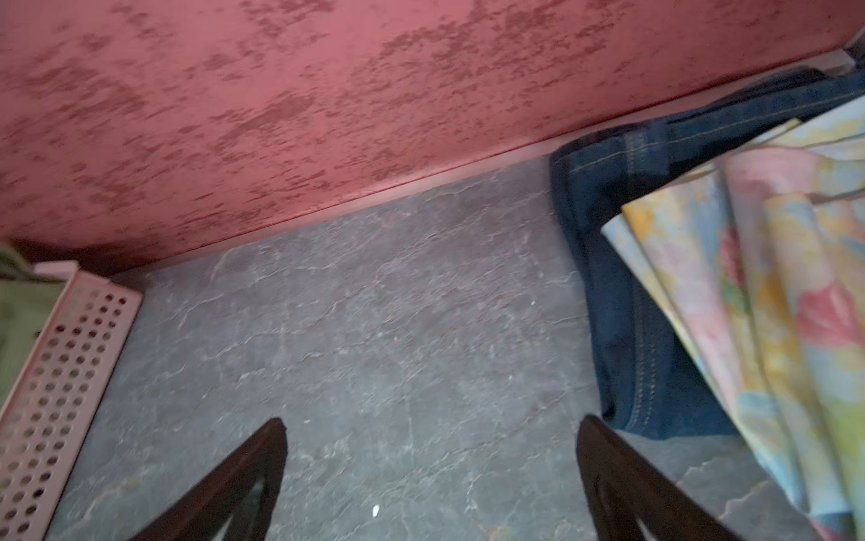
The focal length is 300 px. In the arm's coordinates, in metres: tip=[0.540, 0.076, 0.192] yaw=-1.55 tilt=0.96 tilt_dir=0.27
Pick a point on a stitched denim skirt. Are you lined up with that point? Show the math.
Stitched denim skirt: pixel (622, 300)
Going straight down, the gripper lands at: (497, 425)
Gap right in the image ≈ 0.097 m
Gap up in the image ≈ 0.071 m
Image right, in the arm's axes = (cos(yaw), sin(yaw)) = (cos(-1.55), sin(-1.55)) = (0.021, -1.000)
Image up, in the arm's axes = (-sin(yaw), cos(yaw)) = (1.000, 0.021)
Move = gap right × image right + gap up × image up = 0.097 × (0.021, -1.000) + 0.071 × (1.000, 0.021) = (0.073, -0.096) m
Goal = tip + move = (0.540, 0.076) + (0.073, -0.096) = (0.613, -0.020) m
Distance to move = √(0.073² + (-0.096)²) = 0.121 m
Lined up (within 0.02 m)? 0.121 ≥ 0.02, so no
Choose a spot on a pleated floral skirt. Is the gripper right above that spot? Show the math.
Pleated floral skirt: pixel (771, 304)
Going straight down, the gripper lands at: (497, 425)
Gap right in the image ≈ 0.164 m
Gap up in the image ≈ 0.056 m
Image right, in the arm's axes = (cos(yaw), sin(yaw)) = (cos(-1.55), sin(-1.55)) = (0.021, -1.000)
Image up, in the arm's axes = (-sin(yaw), cos(yaw)) = (1.000, 0.021)
Move = gap right × image right + gap up × image up = 0.164 × (0.021, -1.000) + 0.056 × (1.000, 0.021) = (0.059, -0.163) m
Goal = tip + move = (0.540, 0.076) + (0.059, -0.163) = (0.599, -0.087) m
Distance to move = √(0.059² + (-0.163)²) = 0.173 m
Lined up (within 0.02 m)? 0.173 ≥ 0.02, so no
